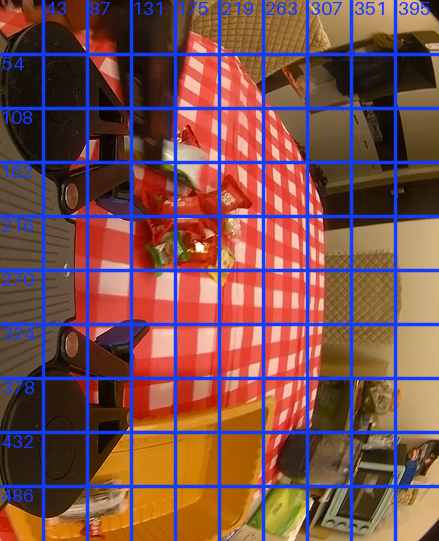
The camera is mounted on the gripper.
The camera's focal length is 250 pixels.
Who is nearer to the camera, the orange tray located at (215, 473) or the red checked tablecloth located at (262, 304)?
The orange tray.

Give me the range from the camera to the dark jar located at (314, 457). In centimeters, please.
Approx. 35.0 centimeters.

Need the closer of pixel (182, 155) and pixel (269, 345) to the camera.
Pixel (182, 155).

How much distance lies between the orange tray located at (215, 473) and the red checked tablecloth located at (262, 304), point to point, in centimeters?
Approx. 24.8 centimeters.

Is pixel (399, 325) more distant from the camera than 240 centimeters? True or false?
False.

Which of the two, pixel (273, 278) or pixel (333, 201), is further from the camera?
Pixel (333, 201).

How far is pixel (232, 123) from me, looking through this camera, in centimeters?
Approx. 33.5 centimeters.

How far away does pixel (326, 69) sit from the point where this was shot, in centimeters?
Approx. 151.8 centimeters.

